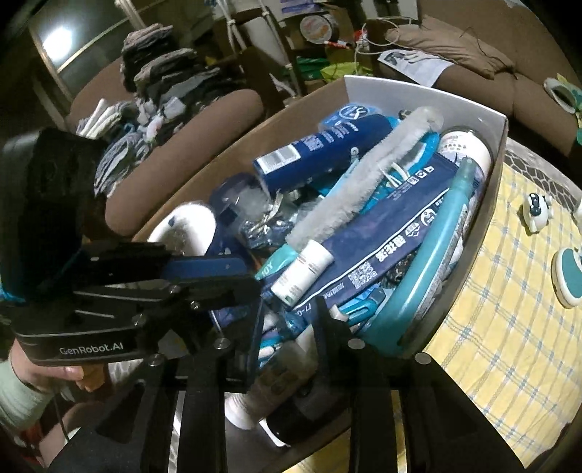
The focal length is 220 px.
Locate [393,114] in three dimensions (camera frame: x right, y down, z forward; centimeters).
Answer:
(15.6, -18.4, 25.8)

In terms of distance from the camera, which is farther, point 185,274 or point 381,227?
point 381,227

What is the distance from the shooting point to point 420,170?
0.557ft

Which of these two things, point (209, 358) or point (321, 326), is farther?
point (321, 326)

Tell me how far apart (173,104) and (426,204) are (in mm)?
815

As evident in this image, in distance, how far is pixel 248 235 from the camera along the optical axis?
0.694ft

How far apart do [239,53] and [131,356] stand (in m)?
0.899

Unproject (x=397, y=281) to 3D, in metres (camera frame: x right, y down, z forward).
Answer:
(0.087, 0.031, 0.158)

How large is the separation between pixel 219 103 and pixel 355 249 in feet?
2.531

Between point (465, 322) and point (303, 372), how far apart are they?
0.157 m

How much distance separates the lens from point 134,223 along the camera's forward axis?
61.9 centimetres

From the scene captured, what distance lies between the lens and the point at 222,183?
0.246m

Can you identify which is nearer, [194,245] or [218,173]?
[194,245]

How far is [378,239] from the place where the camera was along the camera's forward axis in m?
0.165

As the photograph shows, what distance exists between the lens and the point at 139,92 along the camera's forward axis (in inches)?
24.30

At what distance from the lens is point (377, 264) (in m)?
0.160

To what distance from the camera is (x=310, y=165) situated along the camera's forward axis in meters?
0.216
